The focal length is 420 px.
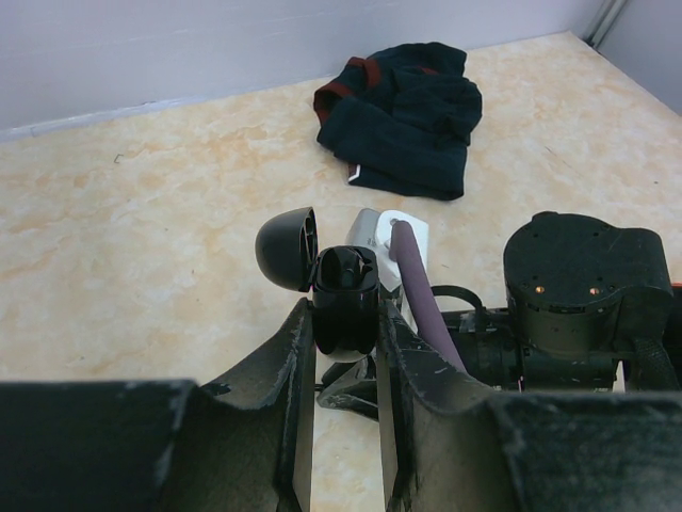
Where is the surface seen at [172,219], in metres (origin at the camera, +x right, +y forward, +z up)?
(-0.184, 0.437, 0.039)

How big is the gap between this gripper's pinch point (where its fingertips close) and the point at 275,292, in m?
0.264

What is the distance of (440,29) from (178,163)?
0.443m

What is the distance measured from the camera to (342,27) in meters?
0.558

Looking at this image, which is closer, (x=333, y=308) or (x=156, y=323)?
(x=333, y=308)

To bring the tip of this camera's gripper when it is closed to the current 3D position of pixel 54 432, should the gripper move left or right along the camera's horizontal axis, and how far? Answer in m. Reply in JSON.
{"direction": "left", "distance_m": 0.023}

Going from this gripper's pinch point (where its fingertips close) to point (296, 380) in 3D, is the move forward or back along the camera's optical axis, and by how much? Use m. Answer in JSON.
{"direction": "back", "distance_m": 0.062}

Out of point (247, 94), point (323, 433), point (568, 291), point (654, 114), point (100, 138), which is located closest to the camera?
point (568, 291)

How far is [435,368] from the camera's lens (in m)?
0.090

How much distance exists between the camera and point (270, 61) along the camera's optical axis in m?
0.552

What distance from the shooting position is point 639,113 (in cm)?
64.4

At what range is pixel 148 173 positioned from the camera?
0.467 meters

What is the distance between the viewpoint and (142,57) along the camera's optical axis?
1.562ft

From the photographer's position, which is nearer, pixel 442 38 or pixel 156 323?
pixel 156 323

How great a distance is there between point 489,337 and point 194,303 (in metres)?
0.266

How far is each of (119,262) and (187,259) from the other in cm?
6.3

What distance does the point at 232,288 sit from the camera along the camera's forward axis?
40.0 centimetres

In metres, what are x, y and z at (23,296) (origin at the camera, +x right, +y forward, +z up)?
(-0.292, 0.373, -0.036)

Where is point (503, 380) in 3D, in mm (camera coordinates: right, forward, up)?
(92, 244, -73)

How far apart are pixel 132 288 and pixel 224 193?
0.461 ft

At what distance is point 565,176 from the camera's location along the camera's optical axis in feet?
1.781

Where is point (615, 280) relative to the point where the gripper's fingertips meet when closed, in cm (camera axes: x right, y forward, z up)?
(11.5, 2.9, 0.9)

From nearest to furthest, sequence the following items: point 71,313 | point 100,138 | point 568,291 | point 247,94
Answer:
1. point 568,291
2. point 71,313
3. point 100,138
4. point 247,94

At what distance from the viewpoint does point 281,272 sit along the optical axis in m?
0.126

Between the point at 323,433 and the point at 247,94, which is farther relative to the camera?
the point at 247,94

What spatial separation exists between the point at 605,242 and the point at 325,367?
25.3cm

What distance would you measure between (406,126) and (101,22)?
34.5 centimetres
